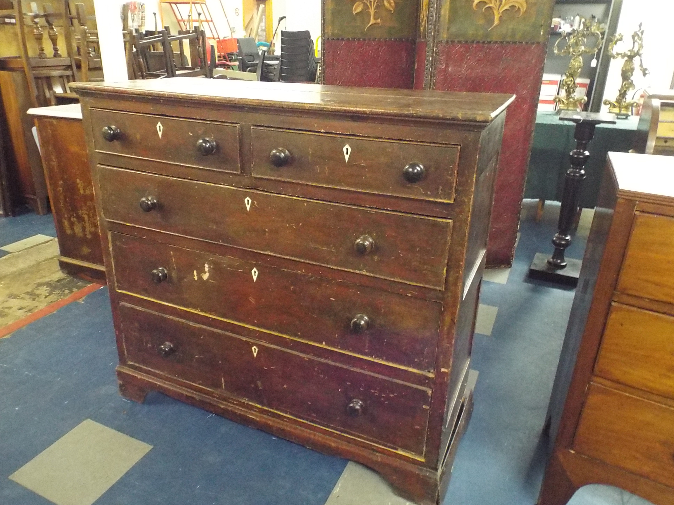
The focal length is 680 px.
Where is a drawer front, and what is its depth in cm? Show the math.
Position in the image: (284, 226)
Edge pixels: (101, 191), (446, 256)
Span in the image = √((446 - 101)² + (256 - 191)²) = 351 px
Real span ≈ 101.9 cm
Depth = focal length · real span / span in the image = 680 · 101.9 / 351 = 197.4 cm
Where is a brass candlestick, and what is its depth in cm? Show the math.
Position in the image: (577, 59)
Edge pixels: (564, 110), (592, 16)
Span in the image = √((592 - 564)² + (110 - 16)²) = 98 px
Real span ≈ 56.5 cm
Depth = focal length · real span / span in the image = 680 · 56.5 / 98 = 392.0 cm
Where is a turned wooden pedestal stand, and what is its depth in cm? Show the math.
Position in the image: (570, 203)
Edge pixels: (552, 281), (588, 113)
Span in the image = √((588 - 552)² + (281 - 113)²) = 172 px
Real span ≈ 85.6 cm
Depth = focal length · real span / span in the image = 680 · 85.6 / 172 = 338.4 cm
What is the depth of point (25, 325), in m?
2.897
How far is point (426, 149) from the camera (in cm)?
177.5
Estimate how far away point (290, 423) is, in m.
2.226
